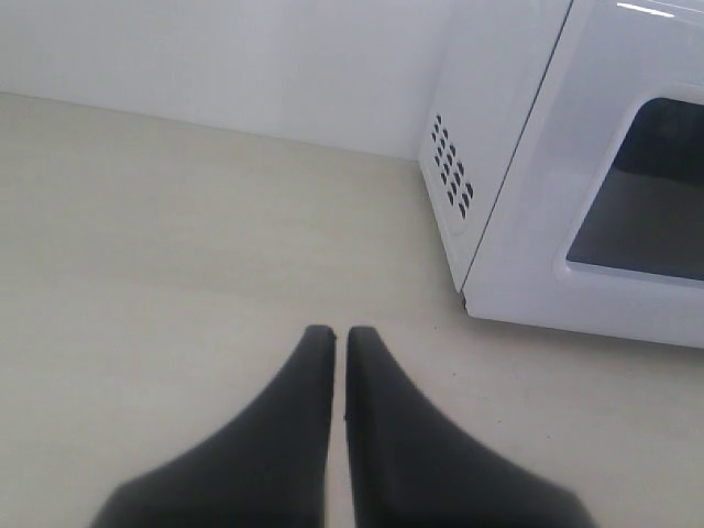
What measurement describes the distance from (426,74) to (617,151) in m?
0.308

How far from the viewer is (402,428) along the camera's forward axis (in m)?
0.075

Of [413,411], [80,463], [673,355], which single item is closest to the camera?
[413,411]

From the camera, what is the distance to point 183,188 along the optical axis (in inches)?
20.70

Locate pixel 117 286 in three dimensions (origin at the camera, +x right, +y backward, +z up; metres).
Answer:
(-0.169, -0.397, -0.034)

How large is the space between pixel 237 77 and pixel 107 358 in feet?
1.212

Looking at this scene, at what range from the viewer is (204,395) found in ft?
1.085

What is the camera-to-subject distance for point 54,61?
600 millimetres

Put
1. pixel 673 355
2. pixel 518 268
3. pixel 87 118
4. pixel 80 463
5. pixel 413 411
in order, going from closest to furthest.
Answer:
pixel 413 411
pixel 80 463
pixel 518 268
pixel 673 355
pixel 87 118

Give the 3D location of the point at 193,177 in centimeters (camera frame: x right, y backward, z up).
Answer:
(-15.8, -54.7, 6.2)

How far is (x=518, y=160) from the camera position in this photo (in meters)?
0.359

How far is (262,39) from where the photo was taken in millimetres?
583

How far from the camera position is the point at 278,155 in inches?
24.59

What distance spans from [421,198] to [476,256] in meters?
0.198

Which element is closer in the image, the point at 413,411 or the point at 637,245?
the point at 413,411

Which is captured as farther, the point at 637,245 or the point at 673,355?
the point at 673,355

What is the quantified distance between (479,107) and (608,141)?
13.6cm

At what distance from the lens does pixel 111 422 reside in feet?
1.001

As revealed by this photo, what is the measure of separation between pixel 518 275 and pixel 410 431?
1.079 feet

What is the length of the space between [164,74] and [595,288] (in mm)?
491

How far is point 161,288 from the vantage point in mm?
403

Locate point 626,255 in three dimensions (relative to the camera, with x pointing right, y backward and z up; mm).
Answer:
(197, -390, -12)

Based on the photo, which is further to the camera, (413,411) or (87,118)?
(87,118)
